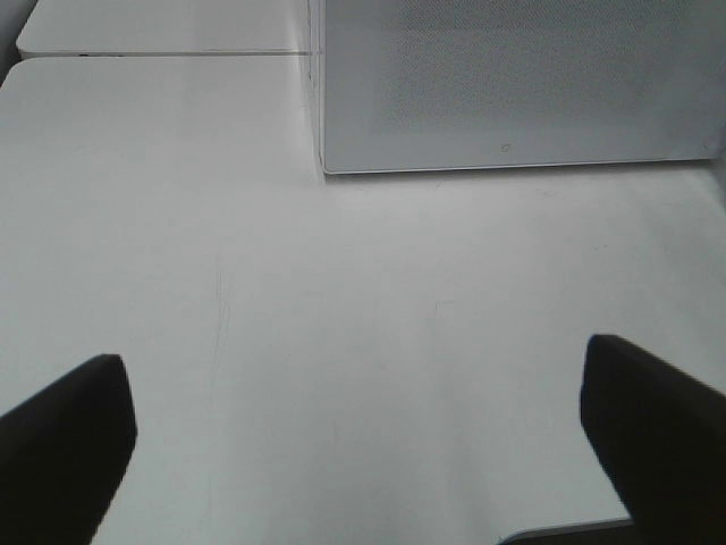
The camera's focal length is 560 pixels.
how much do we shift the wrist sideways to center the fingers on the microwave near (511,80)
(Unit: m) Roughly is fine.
right: 0.13

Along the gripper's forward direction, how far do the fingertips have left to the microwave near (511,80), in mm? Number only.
394

